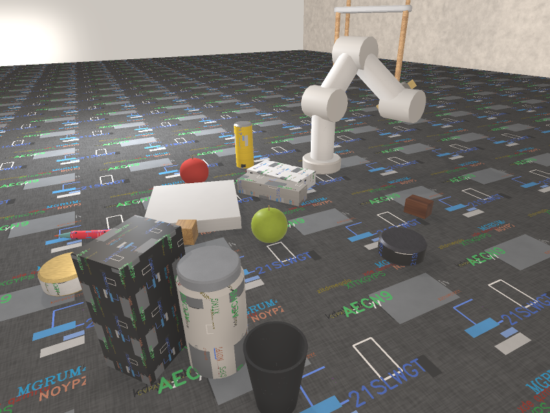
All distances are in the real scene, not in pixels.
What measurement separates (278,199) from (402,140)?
2.204 feet

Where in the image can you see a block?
(188, 230)

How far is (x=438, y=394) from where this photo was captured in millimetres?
427

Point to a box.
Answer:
(197, 205)

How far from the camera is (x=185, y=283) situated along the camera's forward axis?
0.389 meters

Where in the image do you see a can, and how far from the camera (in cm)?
(59, 277), 58.0 cm

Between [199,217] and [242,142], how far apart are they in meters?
0.357

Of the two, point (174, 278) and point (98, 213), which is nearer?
point (174, 278)

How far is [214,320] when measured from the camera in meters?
0.401

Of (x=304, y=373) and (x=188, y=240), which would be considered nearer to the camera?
(x=304, y=373)

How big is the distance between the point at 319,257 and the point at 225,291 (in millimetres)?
314

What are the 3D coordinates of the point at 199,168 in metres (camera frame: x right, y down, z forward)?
(-0.198, -0.098, 0.946)

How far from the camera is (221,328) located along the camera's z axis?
40.9 cm

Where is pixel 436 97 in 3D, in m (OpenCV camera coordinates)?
(0.902, -0.607, 2.017)

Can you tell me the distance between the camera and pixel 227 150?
124.7 cm

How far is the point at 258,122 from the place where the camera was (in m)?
1.587

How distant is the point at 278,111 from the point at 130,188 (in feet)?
3.207

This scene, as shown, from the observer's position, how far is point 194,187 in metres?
0.898

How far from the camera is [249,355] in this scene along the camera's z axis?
0.396m

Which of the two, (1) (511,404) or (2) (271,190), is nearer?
(1) (511,404)
